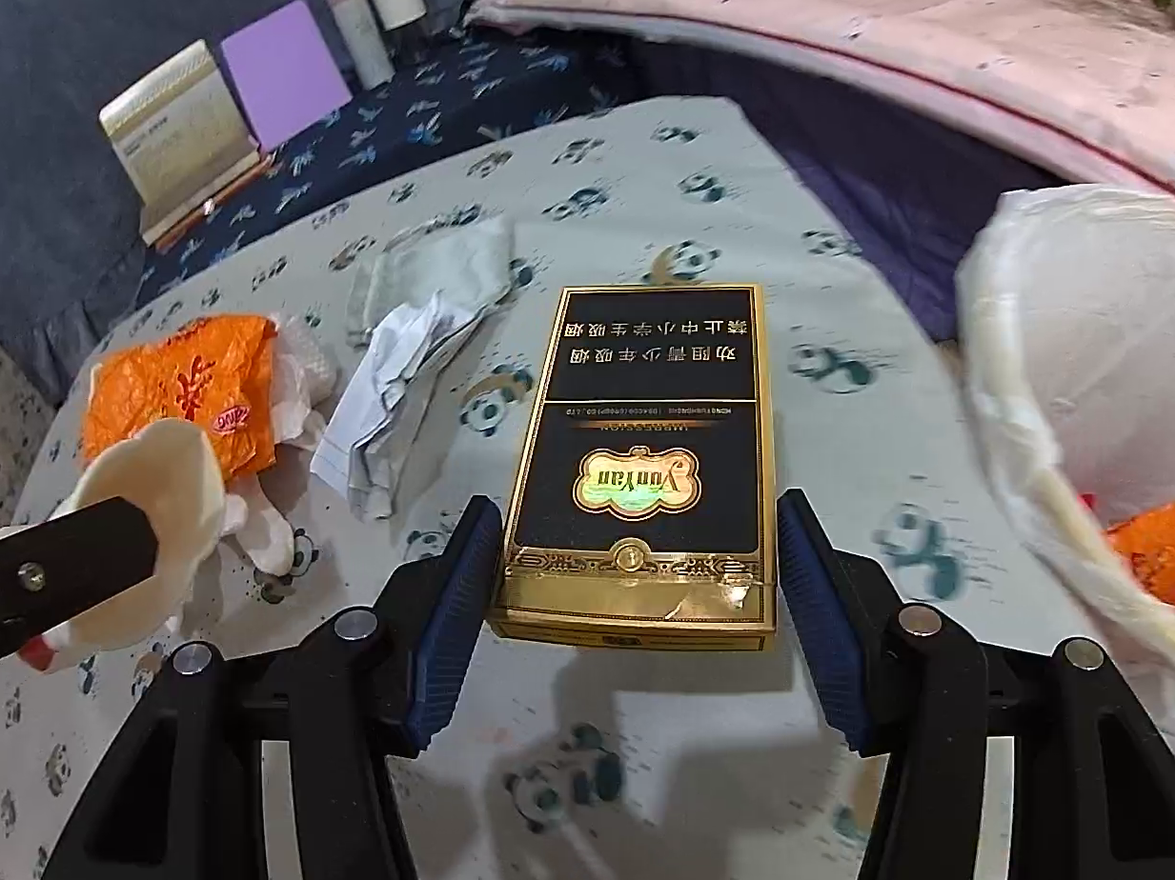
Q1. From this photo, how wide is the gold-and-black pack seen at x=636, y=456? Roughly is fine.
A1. 53mm

